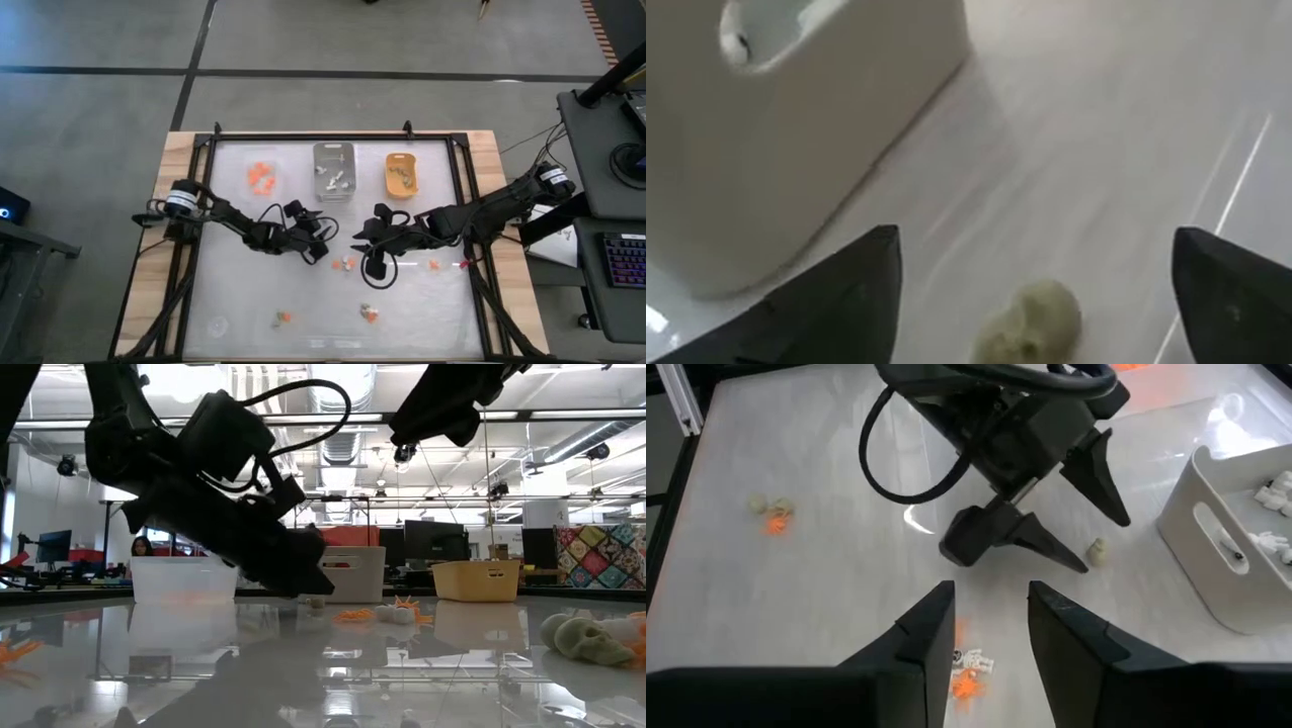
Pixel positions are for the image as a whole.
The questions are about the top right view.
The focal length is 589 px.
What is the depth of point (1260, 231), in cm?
13.1
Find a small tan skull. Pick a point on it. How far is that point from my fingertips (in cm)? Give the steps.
Where the fingertips would meet: pixel (1040, 253), depth ≈ 11.0 cm
Small tan skull: pixel (1030, 327), depth ≈ 11.8 cm
Forward = object depth - fingertip depth = 11.8 - 11.0 = 0.8 cm
Right of the fingertips ≈ -0.1 cm
Down from the fingertips ≈ 1.7 cm
Straight-line distance = sqrt(forward^2 + right^2 + down^2) = sqrt(0.8^2 + (-0.1)^2 + 1.7^2) = 1.9 cm
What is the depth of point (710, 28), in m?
0.109
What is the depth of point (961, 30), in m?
0.186
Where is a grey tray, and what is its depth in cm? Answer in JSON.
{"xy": [676, 91], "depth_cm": 10.7}
